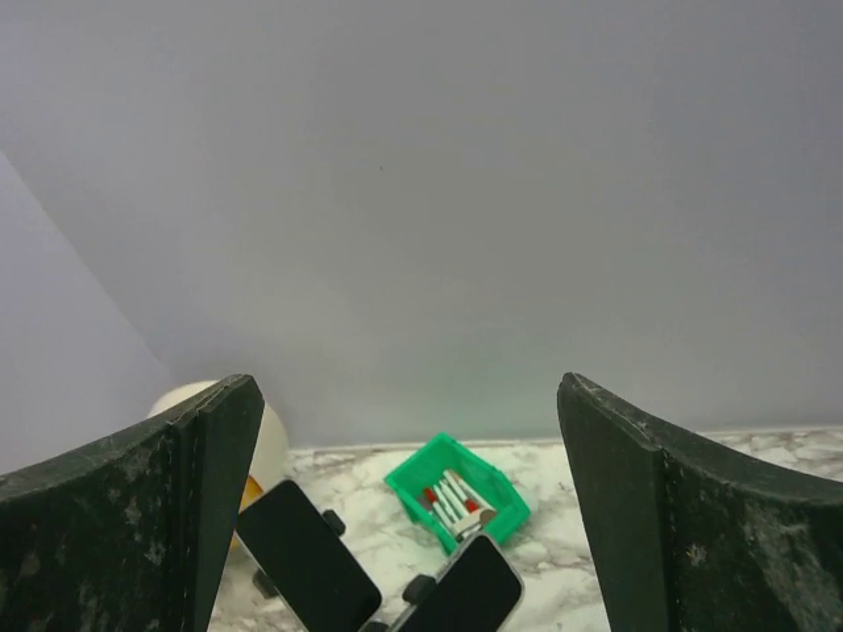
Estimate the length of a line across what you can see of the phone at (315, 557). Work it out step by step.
Actual size ≈ 6.7 cm
Edges: (277, 587), (340, 540)
Apparent size = √((340 − 277)² + (587 − 540)²) = 79 px
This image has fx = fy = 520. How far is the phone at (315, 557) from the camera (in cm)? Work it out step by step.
Depth = focal length × actual size ÷ apparent size = 520 × 6.7 ÷ 79 = 44.1 cm
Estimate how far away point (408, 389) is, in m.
0.86
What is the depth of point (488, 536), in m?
0.46
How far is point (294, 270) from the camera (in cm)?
77.6
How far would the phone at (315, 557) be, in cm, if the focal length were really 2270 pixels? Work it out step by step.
Depth = focal length × actual size ÷ apparent size = 2270 × 6.7 ÷ 79 = 192.5 cm
